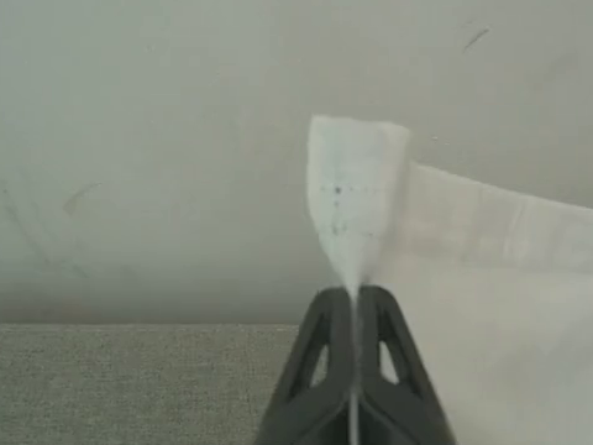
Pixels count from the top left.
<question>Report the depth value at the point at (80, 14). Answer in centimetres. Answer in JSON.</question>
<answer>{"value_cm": 28.3}</answer>
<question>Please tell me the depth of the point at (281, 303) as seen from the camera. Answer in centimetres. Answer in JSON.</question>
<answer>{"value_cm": 42.5}</answer>
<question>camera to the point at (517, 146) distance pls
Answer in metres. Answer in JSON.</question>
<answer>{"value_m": 0.333}</answer>
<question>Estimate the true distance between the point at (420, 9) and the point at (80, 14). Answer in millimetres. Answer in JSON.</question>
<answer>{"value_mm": 154}</answer>
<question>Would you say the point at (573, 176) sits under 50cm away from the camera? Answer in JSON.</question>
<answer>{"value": true}</answer>
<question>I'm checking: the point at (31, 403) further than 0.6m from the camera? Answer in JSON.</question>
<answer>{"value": false}</answer>
